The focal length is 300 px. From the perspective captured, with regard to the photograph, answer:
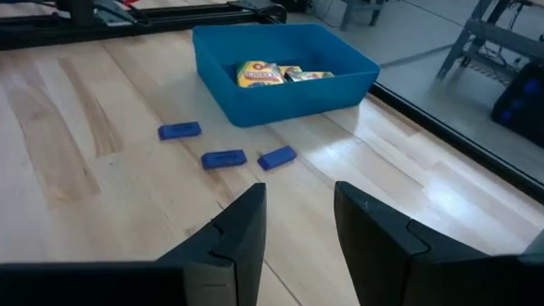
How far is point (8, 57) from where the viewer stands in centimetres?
43.8

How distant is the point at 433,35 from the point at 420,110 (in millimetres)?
3879

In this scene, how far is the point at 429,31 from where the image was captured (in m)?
3.76

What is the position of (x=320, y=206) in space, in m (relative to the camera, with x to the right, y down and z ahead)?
(0.053, 0.058, 0.331)

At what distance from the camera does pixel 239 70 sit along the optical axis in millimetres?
481

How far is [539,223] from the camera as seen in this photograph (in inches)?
14.47

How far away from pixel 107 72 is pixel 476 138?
236.7cm

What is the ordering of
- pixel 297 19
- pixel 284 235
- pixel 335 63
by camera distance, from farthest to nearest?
pixel 297 19 → pixel 335 63 → pixel 284 235

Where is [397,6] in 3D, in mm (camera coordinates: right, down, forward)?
(1853, -2174, 4393)

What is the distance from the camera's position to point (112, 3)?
56.5cm

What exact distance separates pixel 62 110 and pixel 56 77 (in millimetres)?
82

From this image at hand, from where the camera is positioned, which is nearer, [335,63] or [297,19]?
[335,63]

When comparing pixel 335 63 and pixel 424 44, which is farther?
pixel 424 44

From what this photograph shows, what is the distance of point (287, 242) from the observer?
0.29m

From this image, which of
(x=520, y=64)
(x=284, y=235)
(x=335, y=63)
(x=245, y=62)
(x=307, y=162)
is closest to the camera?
(x=284, y=235)

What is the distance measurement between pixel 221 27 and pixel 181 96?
136mm

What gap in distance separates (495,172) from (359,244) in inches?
17.71

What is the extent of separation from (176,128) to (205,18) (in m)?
0.36

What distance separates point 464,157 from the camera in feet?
1.46

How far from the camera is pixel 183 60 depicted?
517 millimetres

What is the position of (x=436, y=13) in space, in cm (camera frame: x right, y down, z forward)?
(229.2, -193.7, 410.4)

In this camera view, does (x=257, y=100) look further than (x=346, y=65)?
No

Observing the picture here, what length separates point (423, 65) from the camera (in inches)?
115.54
